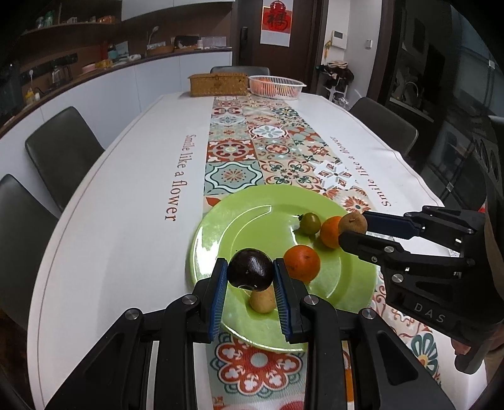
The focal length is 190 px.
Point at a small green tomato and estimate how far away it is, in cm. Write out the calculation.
Pixel: (310, 222)
Edge pixels: (309, 235), (311, 212)
Apparent span = sqrt((311 - 309)^2 + (235 - 212)^2) = 23 px
Real span: about 2.9 cm
Depth = focal length * real span / apparent span = 190 * 2.9 / 23 = 24.0 cm
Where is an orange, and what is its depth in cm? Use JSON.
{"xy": [302, 263], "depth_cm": 18.0}
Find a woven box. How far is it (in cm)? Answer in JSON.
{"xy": [219, 83], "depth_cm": 68.8}
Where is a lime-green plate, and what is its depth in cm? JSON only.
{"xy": [220, 226], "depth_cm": 23.1}
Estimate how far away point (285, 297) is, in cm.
8.3
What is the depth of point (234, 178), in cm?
32.4
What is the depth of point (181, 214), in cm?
26.3
